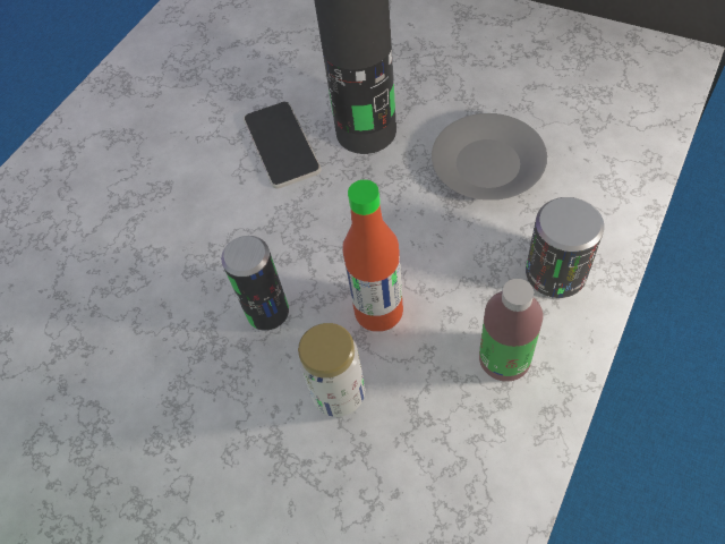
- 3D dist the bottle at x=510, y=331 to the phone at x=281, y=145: 46.8 cm
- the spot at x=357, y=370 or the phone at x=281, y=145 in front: The spot at x=357, y=370
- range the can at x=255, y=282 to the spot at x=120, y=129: 45.1 cm
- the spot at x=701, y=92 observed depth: 101.5 cm
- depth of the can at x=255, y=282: 77.2 cm
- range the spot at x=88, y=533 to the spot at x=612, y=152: 80.0 cm
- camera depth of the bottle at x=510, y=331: 71.5 cm
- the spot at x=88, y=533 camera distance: 75.5 cm
